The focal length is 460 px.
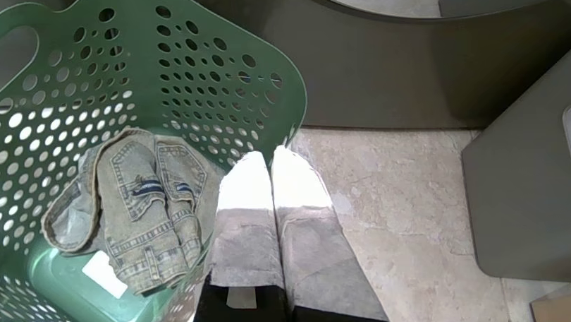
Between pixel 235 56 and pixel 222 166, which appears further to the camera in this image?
pixel 222 166

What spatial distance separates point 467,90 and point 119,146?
0.521m

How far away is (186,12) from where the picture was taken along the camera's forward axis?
1.612 ft

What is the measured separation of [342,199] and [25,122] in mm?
486

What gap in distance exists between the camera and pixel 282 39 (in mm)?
583

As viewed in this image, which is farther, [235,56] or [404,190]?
[404,190]

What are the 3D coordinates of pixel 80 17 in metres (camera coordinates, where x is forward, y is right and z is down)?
(0.473, -0.218, -0.153)

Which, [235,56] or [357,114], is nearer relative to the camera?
[235,56]

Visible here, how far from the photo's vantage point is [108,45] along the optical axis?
0.538 m

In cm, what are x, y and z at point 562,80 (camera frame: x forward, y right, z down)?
(60.1, 33.7, -9.8)

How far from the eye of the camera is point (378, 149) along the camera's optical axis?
808mm

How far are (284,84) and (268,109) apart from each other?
0.180ft

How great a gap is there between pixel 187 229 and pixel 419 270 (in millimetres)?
379

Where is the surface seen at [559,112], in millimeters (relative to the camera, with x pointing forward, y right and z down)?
(603, 337, -58)

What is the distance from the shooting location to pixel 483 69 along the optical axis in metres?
0.668

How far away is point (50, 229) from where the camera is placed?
0.626m

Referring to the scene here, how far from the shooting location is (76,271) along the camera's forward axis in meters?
0.636

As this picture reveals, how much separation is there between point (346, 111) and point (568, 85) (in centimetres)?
29.1

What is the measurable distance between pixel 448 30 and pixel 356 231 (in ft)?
1.071

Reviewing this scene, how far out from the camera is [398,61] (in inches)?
25.14

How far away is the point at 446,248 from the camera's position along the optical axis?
76.3cm
